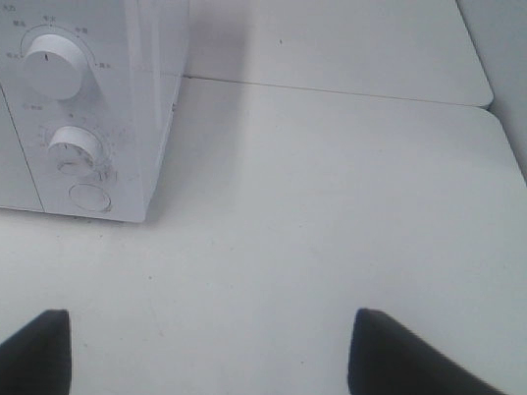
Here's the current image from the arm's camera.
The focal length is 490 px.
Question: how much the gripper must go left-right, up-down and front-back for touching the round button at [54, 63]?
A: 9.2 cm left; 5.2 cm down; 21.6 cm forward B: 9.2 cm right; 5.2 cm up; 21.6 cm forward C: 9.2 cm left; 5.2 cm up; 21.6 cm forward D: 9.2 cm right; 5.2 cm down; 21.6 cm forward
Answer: C

